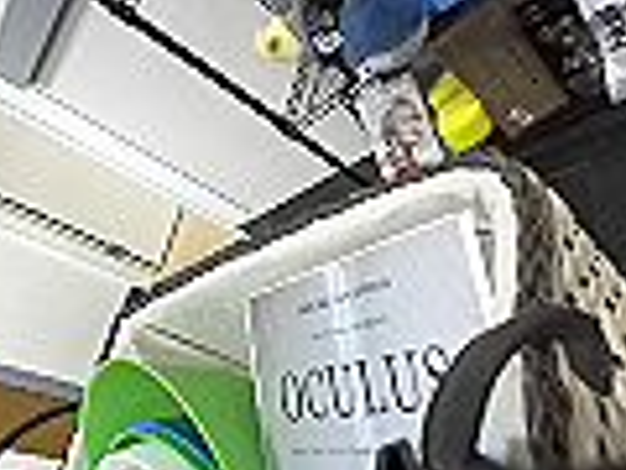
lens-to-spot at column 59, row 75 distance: 1.6 meters
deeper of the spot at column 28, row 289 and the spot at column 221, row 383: the spot at column 28, row 289
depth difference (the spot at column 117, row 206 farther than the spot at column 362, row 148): 1.4 meters
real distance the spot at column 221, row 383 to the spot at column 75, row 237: 2.9 meters
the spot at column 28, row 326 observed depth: 2.7 meters
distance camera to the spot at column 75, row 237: 2.9 meters
